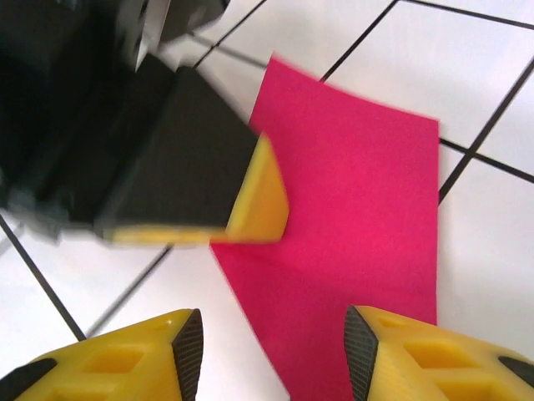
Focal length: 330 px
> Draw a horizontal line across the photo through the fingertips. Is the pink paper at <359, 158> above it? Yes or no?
Yes.
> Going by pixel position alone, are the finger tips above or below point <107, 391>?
The finger tips appear above point <107, 391> in the shot.
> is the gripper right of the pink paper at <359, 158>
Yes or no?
No.
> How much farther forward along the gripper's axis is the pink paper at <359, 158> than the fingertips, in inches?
4.1in ahead.
